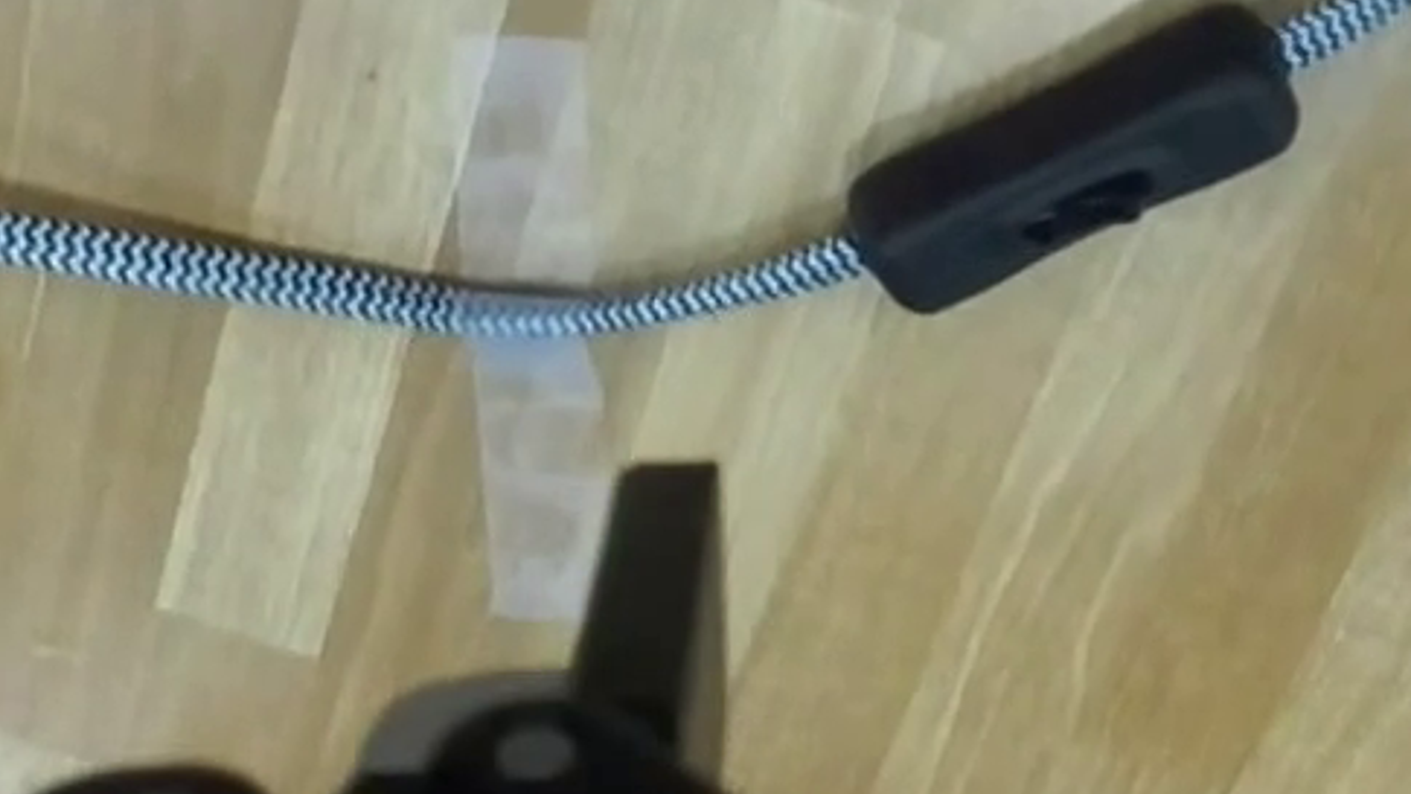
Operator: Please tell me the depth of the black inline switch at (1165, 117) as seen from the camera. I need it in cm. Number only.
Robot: 26.1
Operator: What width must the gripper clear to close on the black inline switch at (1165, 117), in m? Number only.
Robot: 0.020
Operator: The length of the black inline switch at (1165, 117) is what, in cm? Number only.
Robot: 5.8
